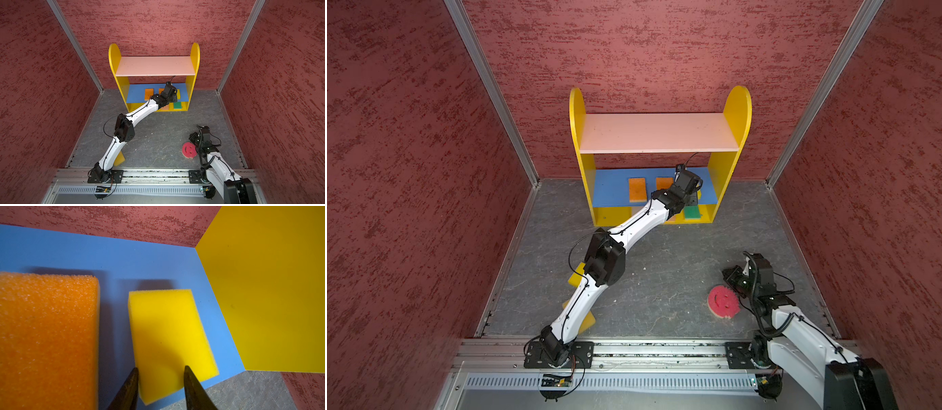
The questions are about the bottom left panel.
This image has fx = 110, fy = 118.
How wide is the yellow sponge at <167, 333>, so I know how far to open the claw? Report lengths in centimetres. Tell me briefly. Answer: The yellow sponge at <167, 333> measures 7.0 cm across.
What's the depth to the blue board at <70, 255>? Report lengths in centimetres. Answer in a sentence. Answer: From the viewpoint of this photo, the blue board at <70, 255> is 13.3 cm away.
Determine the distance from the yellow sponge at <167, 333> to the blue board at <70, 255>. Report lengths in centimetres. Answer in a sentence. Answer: A straight line from the yellow sponge at <167, 333> to the blue board at <70, 255> would be 13.9 cm long.
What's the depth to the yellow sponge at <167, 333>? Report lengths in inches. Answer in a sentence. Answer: The yellow sponge at <167, 333> has a depth from the camera of 4.0 in.
